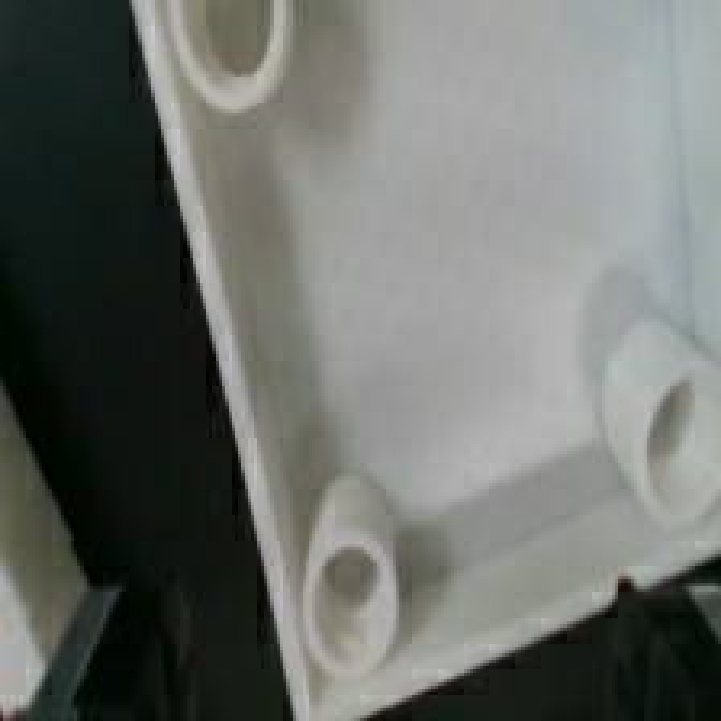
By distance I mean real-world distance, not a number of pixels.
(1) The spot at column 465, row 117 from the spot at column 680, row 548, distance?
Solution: roughly 112 mm
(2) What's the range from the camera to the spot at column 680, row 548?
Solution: roughly 175 mm
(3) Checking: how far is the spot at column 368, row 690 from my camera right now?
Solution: roughly 180 mm
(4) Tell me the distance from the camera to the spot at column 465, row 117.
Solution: roughly 174 mm
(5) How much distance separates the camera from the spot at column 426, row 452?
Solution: roughly 194 mm
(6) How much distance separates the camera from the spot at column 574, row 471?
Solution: roughly 196 mm
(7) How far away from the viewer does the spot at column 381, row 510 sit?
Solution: roughly 190 mm
